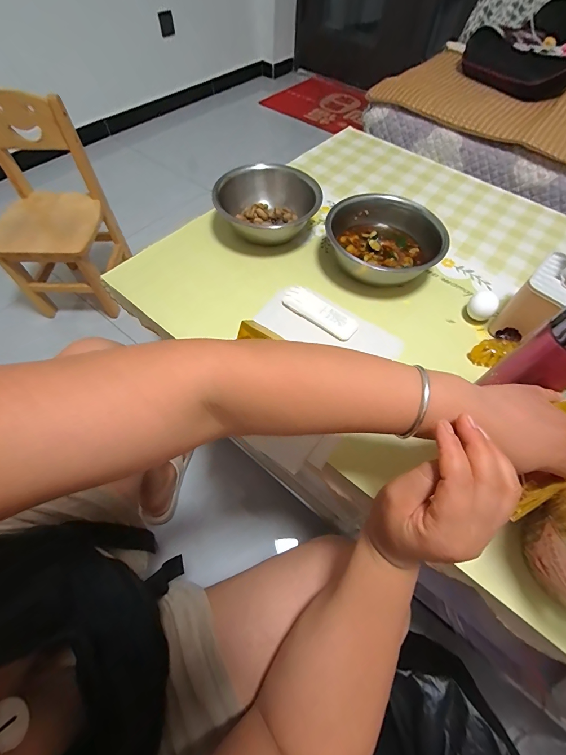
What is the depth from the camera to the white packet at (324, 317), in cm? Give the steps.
Edge pixels: (284, 291), (354, 334)
Real size across the line of sight ≈ 13.0 cm
Size in the image = √((354 − 284)² + (334 − 291)²) = 82 px
Focal length ≈ 320 px
Depth = focal length × real size / size in the image = 320 × 13.0 / 82 = 50.7 cm
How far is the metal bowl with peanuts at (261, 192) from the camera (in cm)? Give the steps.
Edge pixels: (212, 203), (322, 203)
Real size across the line of sight ≈ 20.2 cm
Size in the image = 322 − 212 = 110 px
Depth = focal length × real size / size in the image = 320 × 20.2 / 110 = 58.8 cm
